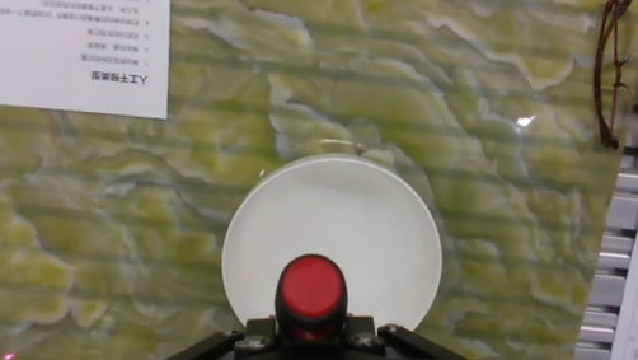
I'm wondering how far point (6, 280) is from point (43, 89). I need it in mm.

193 millimetres

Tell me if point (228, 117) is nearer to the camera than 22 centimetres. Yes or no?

no

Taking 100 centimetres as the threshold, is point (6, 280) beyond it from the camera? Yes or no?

no

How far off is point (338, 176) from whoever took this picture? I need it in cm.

51.8 centimetres

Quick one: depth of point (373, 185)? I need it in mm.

515 millimetres

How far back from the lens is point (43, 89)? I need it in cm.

52.5 centimetres

